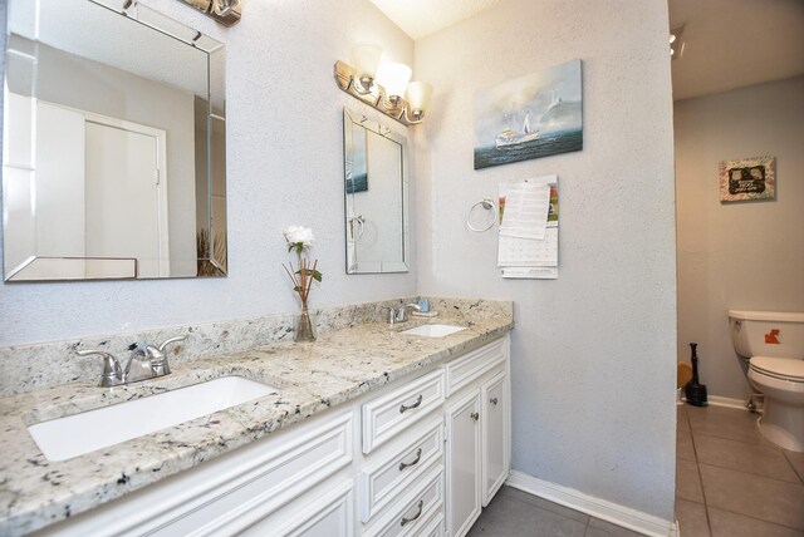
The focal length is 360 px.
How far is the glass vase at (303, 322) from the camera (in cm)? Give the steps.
Edge pixels: (303, 304), (309, 342)
True span ≈ 14.5 cm
Span in the image = √((309 - 303)² + (342 - 304)²) = 38 px
Distance = focal length · true span / span in the image = 360 · 14.5 / 38 = 137.4 cm
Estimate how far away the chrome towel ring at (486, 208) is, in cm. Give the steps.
Edge pixels: (482, 199), (482, 233)
True span ≈ 18.3 cm
Span in the image = 233 - 199 = 34 px
Distance = focal length · true span / span in the image = 360 · 18.3 / 34 = 193.8 cm
